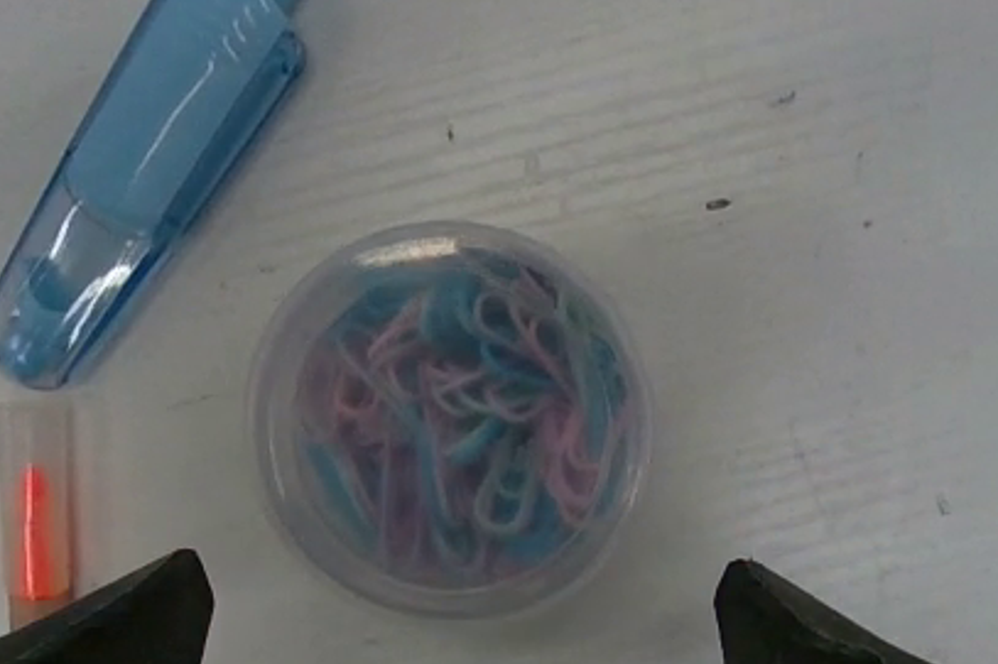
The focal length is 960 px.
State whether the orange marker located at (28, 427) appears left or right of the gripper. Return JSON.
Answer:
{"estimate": "left"}
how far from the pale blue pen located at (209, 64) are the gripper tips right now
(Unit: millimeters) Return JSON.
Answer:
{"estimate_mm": 101}
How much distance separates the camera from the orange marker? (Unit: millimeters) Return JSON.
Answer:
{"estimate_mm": 193}
